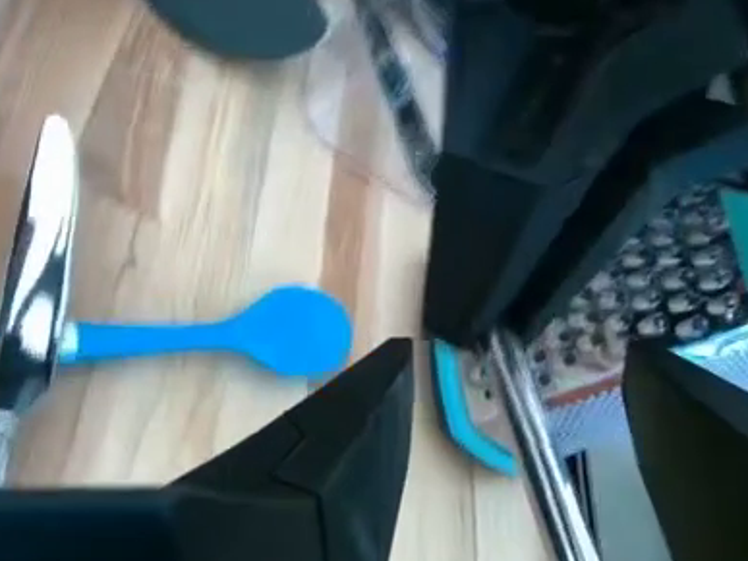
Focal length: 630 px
Would pushing the silver metal utensil @ (x=29, y=320) away from the blue spoon @ (x=292, y=329) send it rightward in this image? Return JSON.
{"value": "no"}

If the box drawn around the silver metal utensil @ (x=29, y=320) is expanded until it covers the blue spoon @ (x=292, y=329) too, which vertical edge of the box stays where it was, the right or left one? Return JSON.
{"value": "left"}

